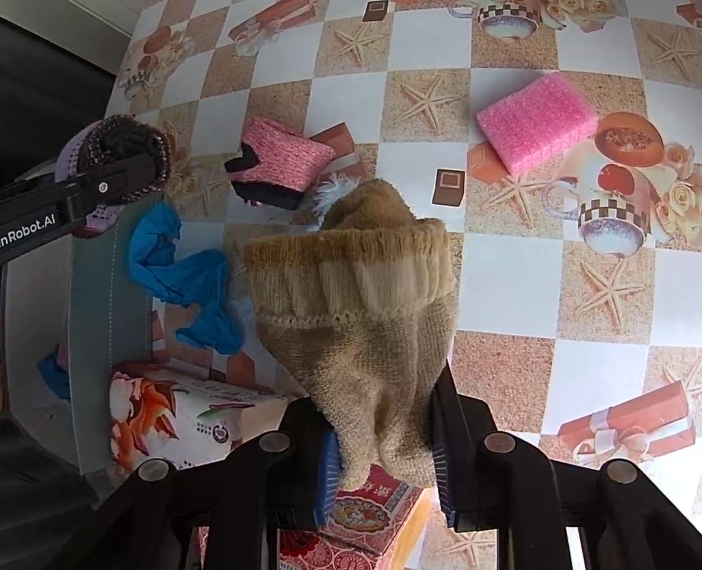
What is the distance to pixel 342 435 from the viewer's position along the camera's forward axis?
95mm

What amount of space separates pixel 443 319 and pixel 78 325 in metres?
0.310

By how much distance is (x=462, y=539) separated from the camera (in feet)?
0.786

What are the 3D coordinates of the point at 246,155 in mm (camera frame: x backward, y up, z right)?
(-265, 90, -75)

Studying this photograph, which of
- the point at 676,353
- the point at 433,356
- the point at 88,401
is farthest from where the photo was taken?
the point at 88,401

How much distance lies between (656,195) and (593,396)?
13.9 centimetres

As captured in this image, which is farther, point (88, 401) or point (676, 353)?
point (88, 401)

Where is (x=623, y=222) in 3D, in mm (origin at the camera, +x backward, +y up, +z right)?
(-212, 38, 173)

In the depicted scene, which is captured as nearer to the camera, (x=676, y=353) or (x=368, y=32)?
(x=676, y=353)

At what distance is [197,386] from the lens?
0.948 ft

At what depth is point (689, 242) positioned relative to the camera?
19.2cm

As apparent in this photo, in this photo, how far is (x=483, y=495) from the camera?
0.068 meters

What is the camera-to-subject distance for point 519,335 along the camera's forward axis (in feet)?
0.775

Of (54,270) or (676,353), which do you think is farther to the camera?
(54,270)

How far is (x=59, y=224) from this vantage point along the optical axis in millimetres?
128

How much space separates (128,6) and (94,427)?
3.636 feet

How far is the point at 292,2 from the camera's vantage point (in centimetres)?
32.1

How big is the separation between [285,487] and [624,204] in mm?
251

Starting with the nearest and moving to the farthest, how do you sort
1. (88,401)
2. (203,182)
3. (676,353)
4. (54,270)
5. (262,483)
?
(262,483) < (676,353) < (88,401) < (203,182) < (54,270)

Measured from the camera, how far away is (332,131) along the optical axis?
29.4 centimetres

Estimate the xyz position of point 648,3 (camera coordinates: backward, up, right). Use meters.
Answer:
(-0.194, 0.226, 0.234)

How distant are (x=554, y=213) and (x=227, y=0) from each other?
41.0cm

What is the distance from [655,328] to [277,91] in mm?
346
